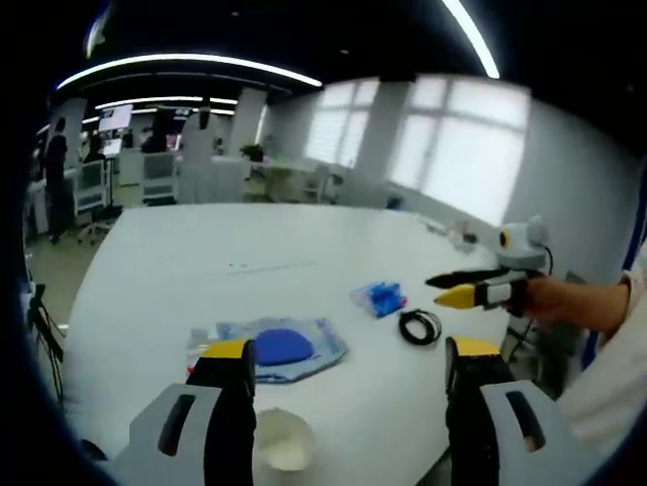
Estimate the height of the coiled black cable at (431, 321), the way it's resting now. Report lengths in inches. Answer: 0.8
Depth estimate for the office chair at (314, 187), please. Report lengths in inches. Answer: 124.7
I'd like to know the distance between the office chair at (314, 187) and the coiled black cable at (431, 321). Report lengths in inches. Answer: 116.7
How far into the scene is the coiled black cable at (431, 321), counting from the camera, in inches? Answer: 20.4
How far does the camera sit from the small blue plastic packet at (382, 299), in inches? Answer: 21.1
